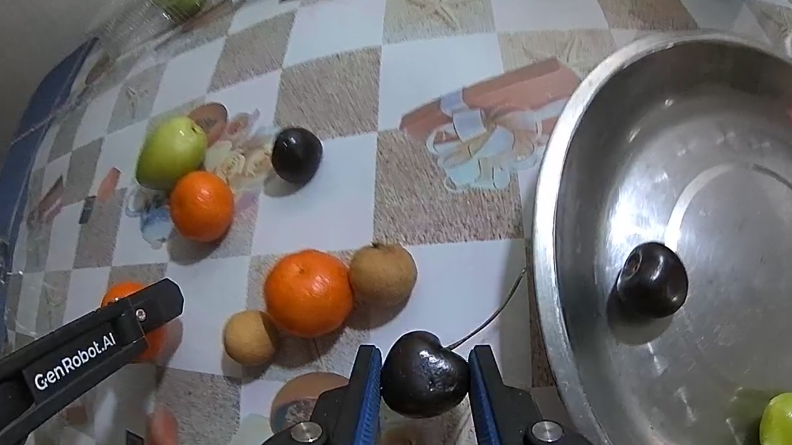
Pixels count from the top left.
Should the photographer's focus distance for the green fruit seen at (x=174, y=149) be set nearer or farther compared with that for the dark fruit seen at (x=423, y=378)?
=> Farther
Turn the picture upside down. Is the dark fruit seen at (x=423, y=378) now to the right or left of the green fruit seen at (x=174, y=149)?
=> Left
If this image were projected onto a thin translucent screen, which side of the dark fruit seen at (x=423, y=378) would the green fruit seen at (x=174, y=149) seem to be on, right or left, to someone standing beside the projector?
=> Left
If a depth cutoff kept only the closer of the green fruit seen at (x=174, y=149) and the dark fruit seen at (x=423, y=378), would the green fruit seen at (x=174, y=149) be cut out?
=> Yes
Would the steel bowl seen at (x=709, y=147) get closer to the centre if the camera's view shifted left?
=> No
